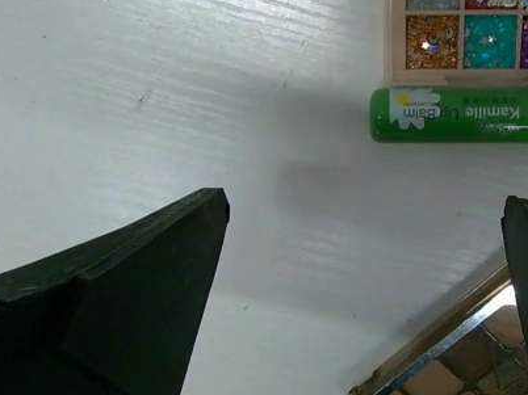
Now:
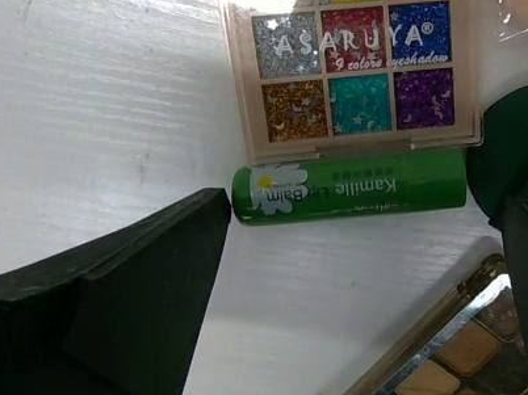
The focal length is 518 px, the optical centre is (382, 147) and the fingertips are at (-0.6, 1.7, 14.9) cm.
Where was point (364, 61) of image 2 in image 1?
out of view
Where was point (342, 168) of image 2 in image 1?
[471, 95]
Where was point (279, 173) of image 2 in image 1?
[414, 95]
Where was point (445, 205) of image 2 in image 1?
out of view
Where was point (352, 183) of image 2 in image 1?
[481, 107]
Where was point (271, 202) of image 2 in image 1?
[407, 118]
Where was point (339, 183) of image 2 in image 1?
[468, 107]
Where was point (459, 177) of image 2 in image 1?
out of view
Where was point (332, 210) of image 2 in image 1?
[459, 132]
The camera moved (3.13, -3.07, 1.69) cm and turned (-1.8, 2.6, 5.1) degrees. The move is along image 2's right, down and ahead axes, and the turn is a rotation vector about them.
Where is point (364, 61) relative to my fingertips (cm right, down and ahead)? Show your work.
In image 1: out of view, so can't triangulate
Depth by eye ≈ 14.7 cm
Right of the camera = (x - centre x) × depth / focal length = (364 - 382) × 14.7 / 518 = -0.5 cm
Down from the camera = (y - centre y) × depth / focal length = (61 - 147) × 14.7 / 518 = -2.4 cm
From the fingertips = (right, down, depth) - fingertips = (-0.5, -2.4, 14.7) - (-0.6, 1.7, 14.9) = (0.1, -4.1, -0.2) cm
Would closing now pinch that exact spot? no
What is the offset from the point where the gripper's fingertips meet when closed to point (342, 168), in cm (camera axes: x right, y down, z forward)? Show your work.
In image 1: (471, 95)
Lens distortion: small
Without the rotation = (471, 95) rotated by (1.8, -2.6, -5.1) degrees = (442, 72)
Disparity in x = 442 - 342 = 100 px
Pixels from centre = 442 - 382 = 60 px
Depth = (focal length × move right - pixels from centre × move ahead) / disparity = (518 × 3.13 - 60 × 1.69) / 100 = (1621.34 - 101.4) / 100 = 1519.94 / 100 = 15.2 cm
Right of the camera = (x - centre x) × depth / focal length = (342 - 382) × 15.2 / 518 = -1.2 cm
Down from the camera = (y - centre y) × depth / focal length = (168 - 147) × 15.2 / 518 = 0.6 cm
From the fingertips = (right, down, depth) - fingertips = (-1.2, 0.6, 15.2) - (-0.6, 1.7, 14.9) = (-0.6, -1.1, 0.3) cm
Would closing now pinch that exact spot? maybe
